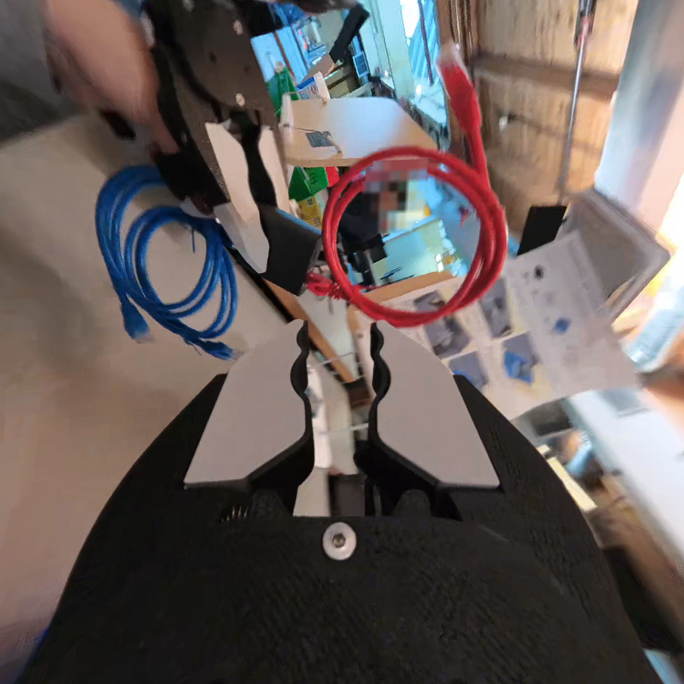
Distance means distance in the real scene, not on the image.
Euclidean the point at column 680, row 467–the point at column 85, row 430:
15 feet
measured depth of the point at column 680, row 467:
9 feet
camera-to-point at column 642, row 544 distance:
9 feet
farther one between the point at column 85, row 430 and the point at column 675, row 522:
the point at column 675, row 522
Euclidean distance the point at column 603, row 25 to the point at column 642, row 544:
16 feet
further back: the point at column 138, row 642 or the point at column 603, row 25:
the point at column 603, row 25
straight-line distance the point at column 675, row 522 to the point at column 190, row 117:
14 feet
